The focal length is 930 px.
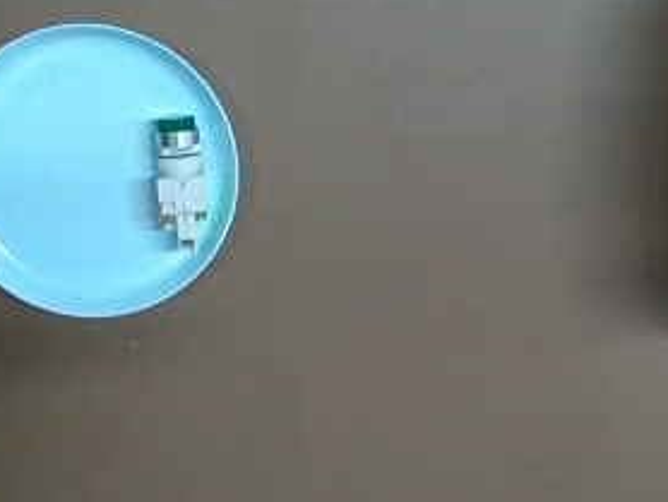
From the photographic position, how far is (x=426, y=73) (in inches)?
23.18

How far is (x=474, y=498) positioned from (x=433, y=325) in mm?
135

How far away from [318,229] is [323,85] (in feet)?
0.305

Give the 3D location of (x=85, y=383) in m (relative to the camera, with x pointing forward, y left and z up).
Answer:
(0.615, 0.168, -0.089)

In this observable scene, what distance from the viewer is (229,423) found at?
635 mm

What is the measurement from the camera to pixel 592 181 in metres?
0.621

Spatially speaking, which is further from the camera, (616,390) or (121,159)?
(616,390)

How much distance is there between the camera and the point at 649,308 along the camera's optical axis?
650mm

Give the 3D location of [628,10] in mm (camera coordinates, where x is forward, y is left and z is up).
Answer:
(594, -182, 150)

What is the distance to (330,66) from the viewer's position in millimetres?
580

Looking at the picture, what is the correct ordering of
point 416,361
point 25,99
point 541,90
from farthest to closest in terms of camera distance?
point 416,361 > point 541,90 > point 25,99

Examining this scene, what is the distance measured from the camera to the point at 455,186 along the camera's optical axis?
0.611m

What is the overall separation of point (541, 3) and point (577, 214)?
13.9 cm

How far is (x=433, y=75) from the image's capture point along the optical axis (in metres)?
0.590

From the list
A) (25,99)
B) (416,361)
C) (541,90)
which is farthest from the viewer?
(416,361)

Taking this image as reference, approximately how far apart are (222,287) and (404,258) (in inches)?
4.77

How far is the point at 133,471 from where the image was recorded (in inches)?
25.05

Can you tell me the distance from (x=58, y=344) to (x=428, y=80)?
0.295 meters

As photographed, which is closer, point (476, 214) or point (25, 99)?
point (25, 99)

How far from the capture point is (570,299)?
64.1 centimetres

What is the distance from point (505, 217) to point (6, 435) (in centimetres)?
36.6

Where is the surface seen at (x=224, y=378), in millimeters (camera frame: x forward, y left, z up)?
(626, 75, -86)
